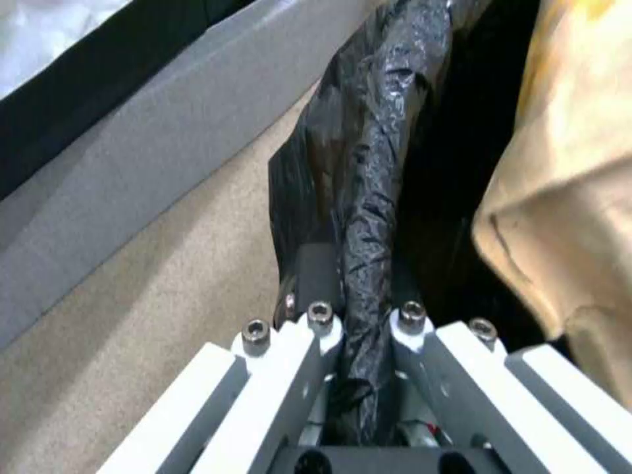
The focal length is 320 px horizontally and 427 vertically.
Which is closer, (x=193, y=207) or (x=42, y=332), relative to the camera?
(x=42, y=332)

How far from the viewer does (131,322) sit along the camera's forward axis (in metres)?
0.48

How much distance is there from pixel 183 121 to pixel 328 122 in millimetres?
451

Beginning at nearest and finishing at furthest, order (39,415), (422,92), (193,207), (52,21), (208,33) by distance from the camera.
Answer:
(422,92)
(52,21)
(39,415)
(208,33)
(193,207)

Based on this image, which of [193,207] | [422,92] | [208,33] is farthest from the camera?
[193,207]

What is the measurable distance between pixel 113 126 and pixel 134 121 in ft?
0.09

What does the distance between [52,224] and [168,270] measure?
15.9 centimetres

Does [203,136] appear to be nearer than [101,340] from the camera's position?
No

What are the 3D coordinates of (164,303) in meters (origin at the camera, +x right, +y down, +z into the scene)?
(-0.236, 0.079, 0.499)

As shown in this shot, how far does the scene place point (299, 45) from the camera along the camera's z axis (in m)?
0.66

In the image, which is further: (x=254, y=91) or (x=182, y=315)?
(x=254, y=91)

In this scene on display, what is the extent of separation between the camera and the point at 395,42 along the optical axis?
0.12m

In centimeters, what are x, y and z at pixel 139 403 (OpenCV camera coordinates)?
(-23.8, 17.0, 43.0)

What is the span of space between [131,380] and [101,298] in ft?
0.41

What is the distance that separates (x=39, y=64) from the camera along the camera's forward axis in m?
0.29

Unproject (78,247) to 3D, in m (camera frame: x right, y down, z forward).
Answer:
(-0.353, 0.012, 0.474)

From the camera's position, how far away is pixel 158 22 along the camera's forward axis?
1.393ft

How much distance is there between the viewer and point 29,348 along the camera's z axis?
0.46 meters

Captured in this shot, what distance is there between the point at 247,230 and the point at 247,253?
38mm

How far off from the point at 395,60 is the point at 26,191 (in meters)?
0.46

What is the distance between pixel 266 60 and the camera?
1.980ft

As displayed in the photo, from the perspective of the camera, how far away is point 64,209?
1.414ft

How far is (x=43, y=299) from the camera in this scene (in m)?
0.47
